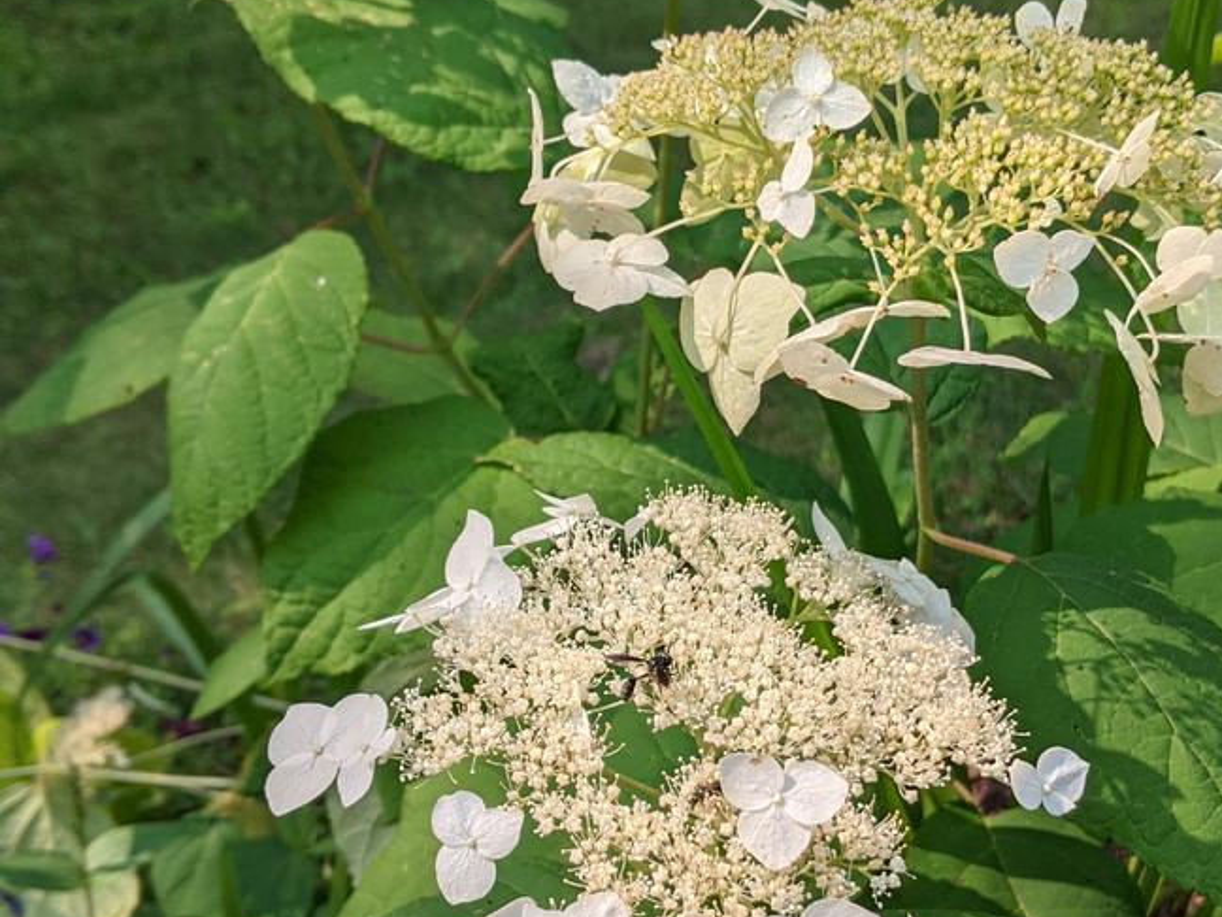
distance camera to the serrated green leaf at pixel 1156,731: 44.7 cm
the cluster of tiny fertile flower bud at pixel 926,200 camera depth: 44.8 cm
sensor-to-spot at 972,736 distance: 40.8 cm
